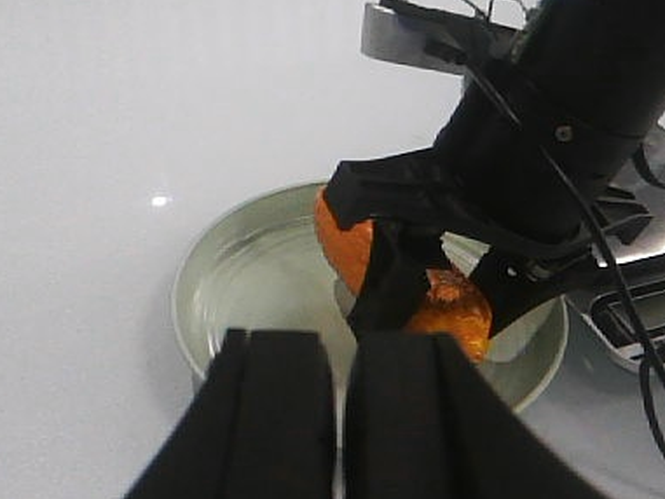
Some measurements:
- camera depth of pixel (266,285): 46.2 cm.
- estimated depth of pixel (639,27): 28.6 cm.
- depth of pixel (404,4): 35.0 cm.
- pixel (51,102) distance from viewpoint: 63.3 cm.
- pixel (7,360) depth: 43.2 cm.
